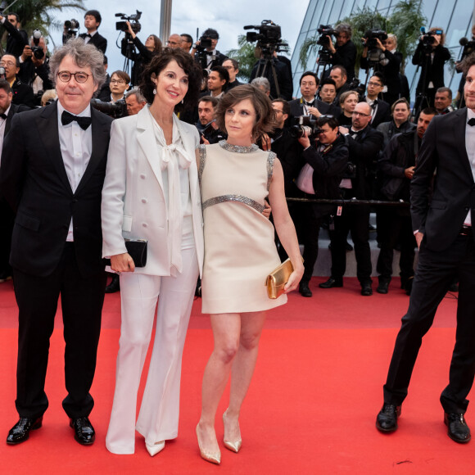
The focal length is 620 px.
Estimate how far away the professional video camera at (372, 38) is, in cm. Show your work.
Edges: (363, 37), (387, 37)
True size ~ 29.3 cm
Size in pixels = 387 - 363 = 24 px
Distance = focal length * true size / size in pixels = 620 * 29.3 / 24 = 756.9 cm
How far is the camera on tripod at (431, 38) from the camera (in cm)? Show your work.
Edges: (421, 38), (444, 38)
True size ~ 28.6 cm
Size in pixels = 444 - 421 = 23 px
Distance = focal length * true size / size in pixels = 620 * 28.6 / 23 = 771.0 cm
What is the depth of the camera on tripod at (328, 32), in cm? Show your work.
Edges: (327, 24), (327, 47)
True size ~ 28.0 cm
Size in pixels = 47 - 24 = 23 px
Distance = focal length * true size / size in pixels = 620 * 28.0 / 23 = 754.8 cm
